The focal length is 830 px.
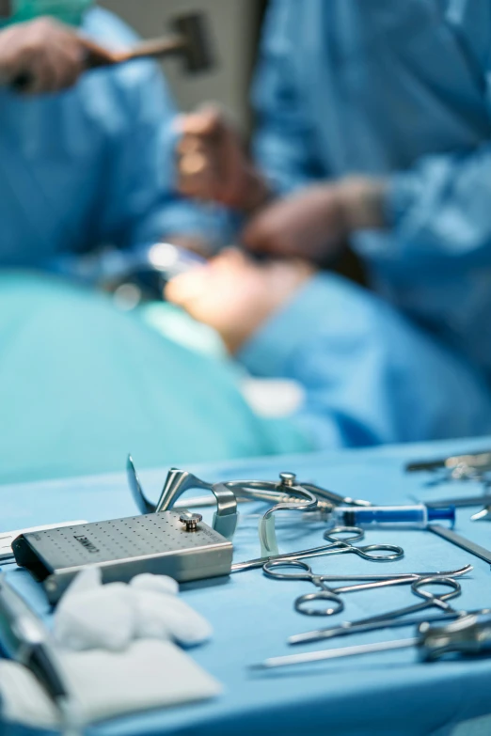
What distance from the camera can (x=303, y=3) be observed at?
5.84 ft

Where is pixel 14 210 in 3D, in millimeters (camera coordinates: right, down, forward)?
(-503, -344, 1810)

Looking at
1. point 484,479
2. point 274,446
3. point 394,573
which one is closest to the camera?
point 394,573

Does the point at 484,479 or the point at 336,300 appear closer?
the point at 484,479

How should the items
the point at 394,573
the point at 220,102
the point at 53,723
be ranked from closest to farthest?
1. the point at 53,723
2. the point at 394,573
3. the point at 220,102

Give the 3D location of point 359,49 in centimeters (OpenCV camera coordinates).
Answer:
(23, -64, 167)

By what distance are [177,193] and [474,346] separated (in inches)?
31.1

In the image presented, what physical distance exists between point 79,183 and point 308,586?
1.50m

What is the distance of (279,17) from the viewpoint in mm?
1879

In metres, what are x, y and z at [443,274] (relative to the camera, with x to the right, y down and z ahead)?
(0.40, -0.19, 1.68)

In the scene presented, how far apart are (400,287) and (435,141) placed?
12.0 inches

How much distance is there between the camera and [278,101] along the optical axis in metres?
2.11

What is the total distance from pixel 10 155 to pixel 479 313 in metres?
1.03

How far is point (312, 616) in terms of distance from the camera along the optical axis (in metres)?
0.54

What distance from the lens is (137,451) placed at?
1.01m

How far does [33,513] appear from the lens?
0.76m

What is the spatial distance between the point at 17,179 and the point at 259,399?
0.80 metres

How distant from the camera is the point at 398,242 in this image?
1.68 meters

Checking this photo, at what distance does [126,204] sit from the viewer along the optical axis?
2018mm

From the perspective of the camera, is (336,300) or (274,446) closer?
(274,446)

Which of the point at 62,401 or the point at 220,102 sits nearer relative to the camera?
the point at 62,401

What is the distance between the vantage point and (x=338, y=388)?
1.44 m

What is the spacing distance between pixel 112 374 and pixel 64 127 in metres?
0.90
